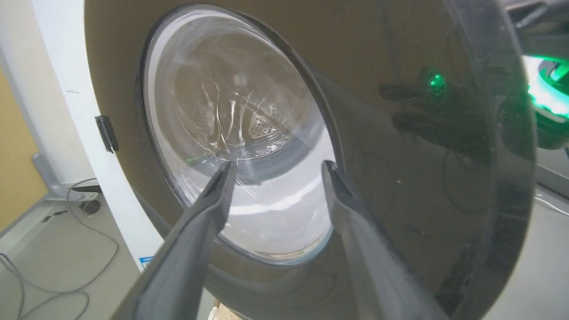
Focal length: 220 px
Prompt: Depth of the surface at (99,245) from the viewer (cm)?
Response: Roughly 72.7 centimeters

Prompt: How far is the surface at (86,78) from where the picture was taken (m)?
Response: Roughly 0.337 meters

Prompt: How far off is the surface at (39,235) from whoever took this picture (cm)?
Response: Roughly 76.3 centimeters

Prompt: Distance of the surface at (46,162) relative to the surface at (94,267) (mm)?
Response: Roughly 528 millimeters

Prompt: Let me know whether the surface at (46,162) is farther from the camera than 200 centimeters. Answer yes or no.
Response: No

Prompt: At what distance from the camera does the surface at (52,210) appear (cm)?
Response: Roughly 87.9 centimeters

